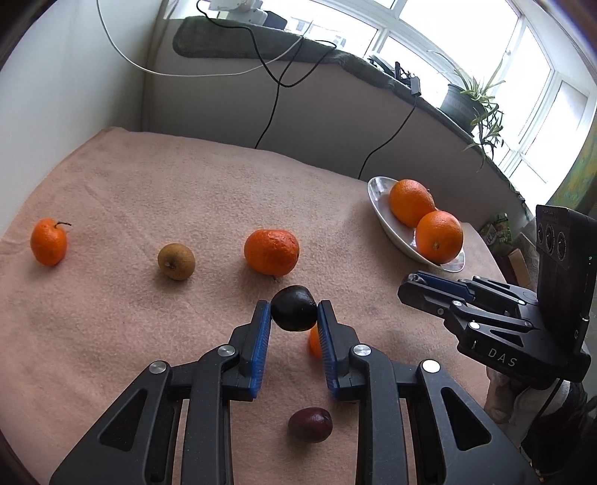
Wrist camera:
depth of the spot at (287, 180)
Roughly 10.7 inches.
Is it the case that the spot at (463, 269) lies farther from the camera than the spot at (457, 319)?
Yes.
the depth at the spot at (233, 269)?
Roughly 6.7 inches.
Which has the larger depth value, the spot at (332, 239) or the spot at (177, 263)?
The spot at (332, 239).
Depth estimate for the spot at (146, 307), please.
Roughly 4.9 inches.
